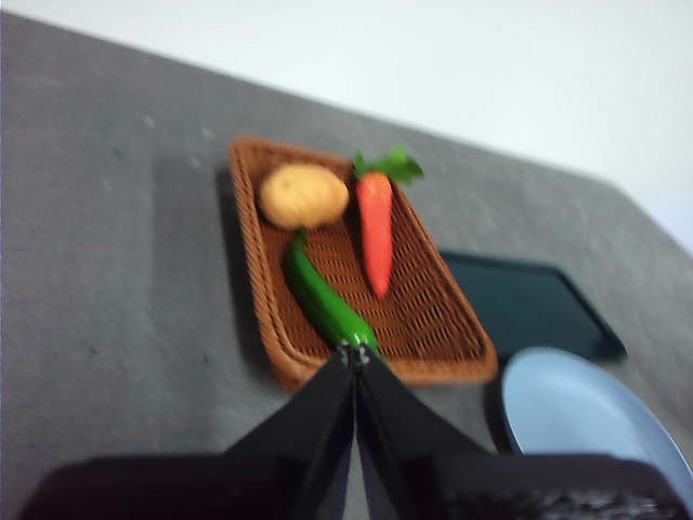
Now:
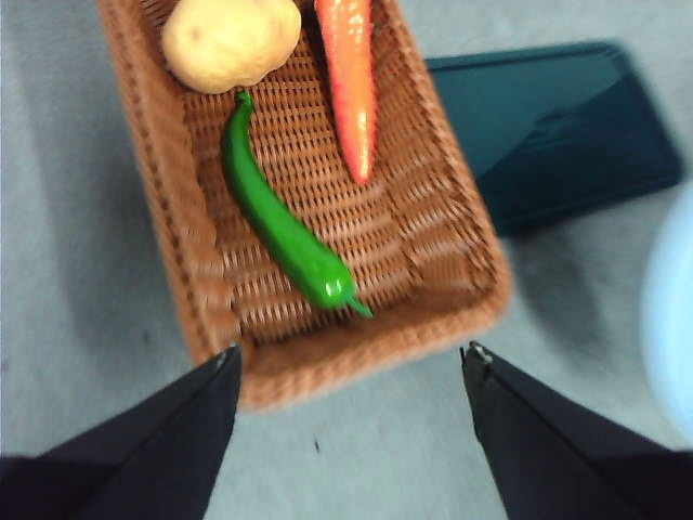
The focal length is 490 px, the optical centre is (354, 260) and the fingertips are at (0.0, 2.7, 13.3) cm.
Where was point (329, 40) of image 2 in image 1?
[364, 209]
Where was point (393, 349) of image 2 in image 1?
[410, 368]
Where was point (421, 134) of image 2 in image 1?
[425, 265]
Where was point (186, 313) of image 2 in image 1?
[264, 310]
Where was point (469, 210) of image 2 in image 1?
[461, 306]
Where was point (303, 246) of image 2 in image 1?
[341, 307]
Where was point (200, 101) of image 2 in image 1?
[272, 231]
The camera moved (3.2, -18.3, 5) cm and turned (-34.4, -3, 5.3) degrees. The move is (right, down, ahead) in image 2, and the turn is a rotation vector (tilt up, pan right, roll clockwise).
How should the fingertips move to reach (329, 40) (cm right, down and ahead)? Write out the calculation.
In image 1: (364, 209)
Lens distortion: small
With the camera's turn undone = (364, 209) rotated by (34.4, 3, -5.3) degrees = (374, -159)
Disparity in y = -159 - 40 = -199 px
Pixels from centre = -159 - 260 = -419 px
Depth = (focal length × move down - pixels from centre × move ahead) / disparity = (490 × (-18.3) - (-419) × 5) / (-199) = (-8967 - (-2095)) / (-199) = -6872 / (-199) = 34.5 cm
Right of the camera = (x - centre x) × depth / focal length = (329 - 354) × 34.5 / 490 = -1.8 cm
Down from the camera = (y - centre y) × depth / focal length = (40 - 260) × 34.5 / 490 = -15.5 cm
Offset = (right, down, depth) - fingertips = (-1.8, -15.5, 34.5) - (0.0, 2.7, 13.3) = (-1.8, -18.2, 21.2) cm
If I closed now, would that point be between the fingertips? no
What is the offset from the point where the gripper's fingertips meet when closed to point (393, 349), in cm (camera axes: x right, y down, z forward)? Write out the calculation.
In image 1: (410, 368)
Lens distortion: small
With the camera's turn undone = (410, 368) rotated by (34.4, 3, -5.3) degrees = (437, 55)
Disparity in y = 55 - 349 = -294 px
Pixels from centre = 55 - 260 = -205 px
Depth = (focal length × move down - pixels from centre × move ahead) / disparity = (490 × (-18.3) - (-205) × 5) / (-294) = (-8967 - (-1025)) / (-294) = -7942 / (-294) = 27.0 cm
Right of the camera = (x - centre x) × depth / focal length = (393 - 354) × 27.0 / 490 = 2.1 cm
Down from the camera = (y - centre y) × depth / focal length = (349 - 260) × 27.0 / 490 = 4.9 cm
Offset = (right, down, depth) - fingertips = (2.1, 4.9, 27.0) - (0.0, 2.7, 13.3) = (2.1, 2.2, 13.7) cm
If I closed now, would that point be between the fingertips? no
